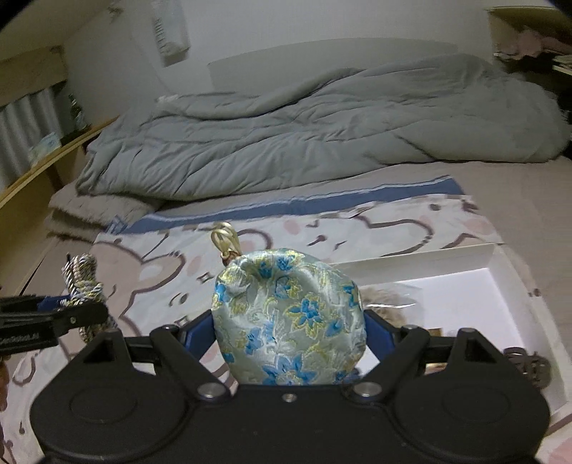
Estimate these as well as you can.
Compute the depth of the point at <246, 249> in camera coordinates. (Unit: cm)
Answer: approximately 50.9 cm
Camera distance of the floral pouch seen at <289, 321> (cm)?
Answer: approximately 11.7 cm
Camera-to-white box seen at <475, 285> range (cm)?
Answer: approximately 33.3 cm
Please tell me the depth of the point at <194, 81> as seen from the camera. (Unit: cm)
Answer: approximately 101.2 cm
